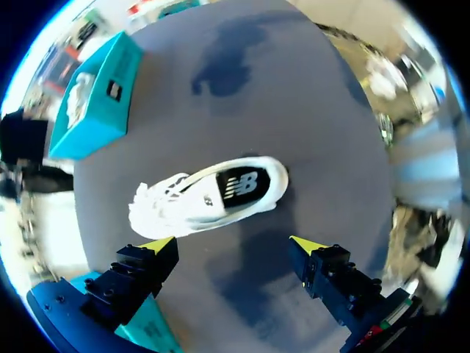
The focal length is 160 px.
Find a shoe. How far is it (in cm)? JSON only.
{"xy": [229, 191], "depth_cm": 24.0}
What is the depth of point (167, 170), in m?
0.294
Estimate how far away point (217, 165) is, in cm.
19.9
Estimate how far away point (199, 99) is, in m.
0.299
